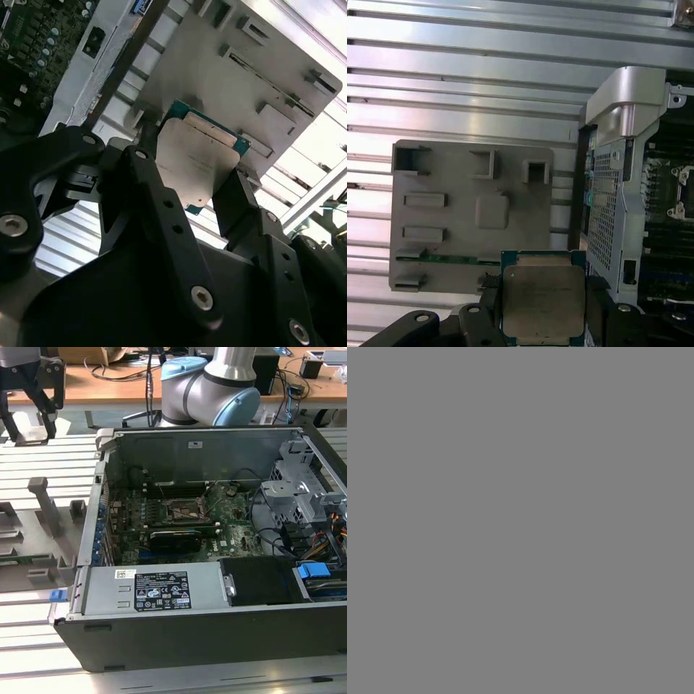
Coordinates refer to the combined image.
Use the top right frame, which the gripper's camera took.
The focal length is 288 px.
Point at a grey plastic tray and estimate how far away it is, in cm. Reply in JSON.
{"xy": [470, 217], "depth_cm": 39.2}
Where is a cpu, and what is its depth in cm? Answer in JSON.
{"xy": [544, 303], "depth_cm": 14.8}
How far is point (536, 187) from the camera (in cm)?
39.4
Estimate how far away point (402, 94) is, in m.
0.39
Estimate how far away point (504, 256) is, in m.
0.15
